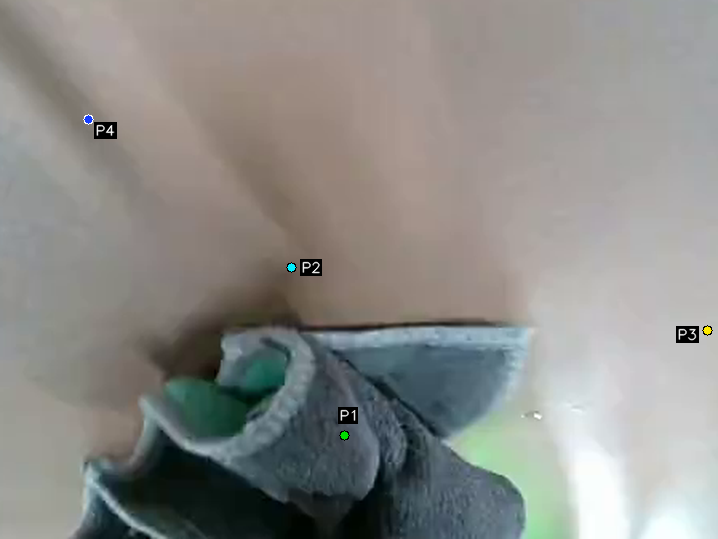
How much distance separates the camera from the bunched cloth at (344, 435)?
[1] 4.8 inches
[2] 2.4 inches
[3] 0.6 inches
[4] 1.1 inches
[1] 4.8 inches

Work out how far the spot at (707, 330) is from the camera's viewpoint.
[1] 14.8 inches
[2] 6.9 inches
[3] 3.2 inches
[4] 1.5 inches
[2] 6.9 inches

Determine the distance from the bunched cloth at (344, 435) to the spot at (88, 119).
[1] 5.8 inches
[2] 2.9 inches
[2] 2.9 inches

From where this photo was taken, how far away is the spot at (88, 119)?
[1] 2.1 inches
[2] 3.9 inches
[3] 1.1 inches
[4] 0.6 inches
[2] 3.9 inches

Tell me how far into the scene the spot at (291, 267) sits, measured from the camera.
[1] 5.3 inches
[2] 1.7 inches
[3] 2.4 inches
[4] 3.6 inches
[1] 5.3 inches

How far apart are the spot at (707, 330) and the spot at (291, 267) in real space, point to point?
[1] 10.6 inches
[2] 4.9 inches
[2] 4.9 inches

